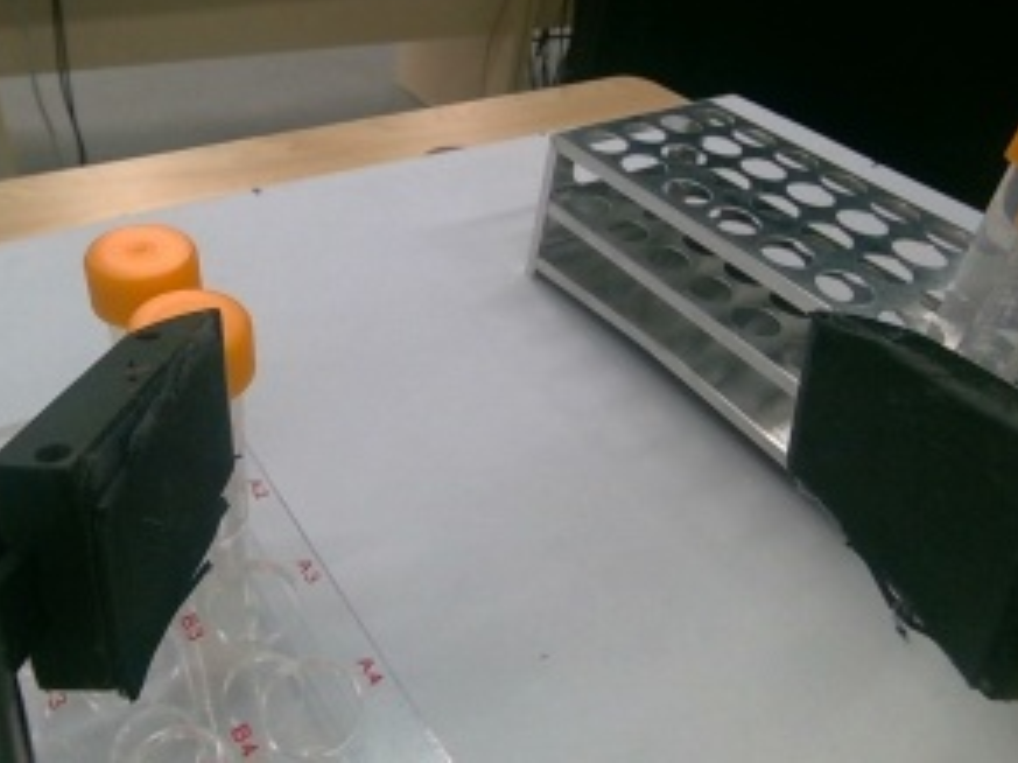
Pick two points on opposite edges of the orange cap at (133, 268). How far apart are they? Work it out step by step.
Physical size ~ 2.1 cm
Edges: (89, 292), (191, 238)
Apparent size = sqrt((191 - 89)**2 + (292 - 238)**2) = 115 px
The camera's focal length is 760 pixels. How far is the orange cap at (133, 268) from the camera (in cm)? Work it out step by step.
Depth = focal length * physical size / apparent size = 760 * 2.1 / 115 = 13.9 cm
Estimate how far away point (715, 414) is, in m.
0.304
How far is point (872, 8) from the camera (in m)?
1.002
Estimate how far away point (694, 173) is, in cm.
30.5
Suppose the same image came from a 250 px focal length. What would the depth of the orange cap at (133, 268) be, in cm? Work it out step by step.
Depth = focal length * physical size / apparent size = 250 * 2.1 / 115 = 4.6 cm
